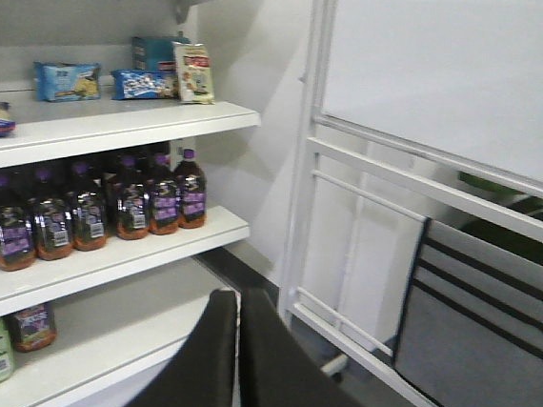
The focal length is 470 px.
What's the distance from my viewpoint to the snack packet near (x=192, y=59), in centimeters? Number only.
117.1

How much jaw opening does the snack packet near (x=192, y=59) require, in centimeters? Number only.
8.6

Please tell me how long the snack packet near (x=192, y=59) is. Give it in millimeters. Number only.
147

